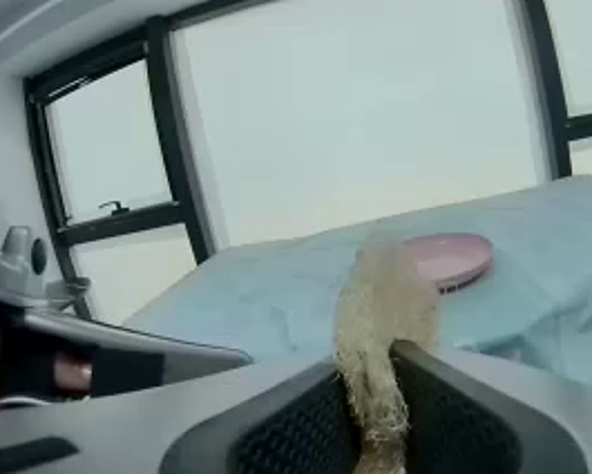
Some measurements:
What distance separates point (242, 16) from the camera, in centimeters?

137.6

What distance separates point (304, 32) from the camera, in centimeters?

132.9

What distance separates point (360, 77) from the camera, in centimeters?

132.5

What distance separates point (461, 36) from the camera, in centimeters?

116.2

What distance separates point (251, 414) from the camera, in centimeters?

7.6

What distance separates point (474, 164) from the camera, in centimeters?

130.3

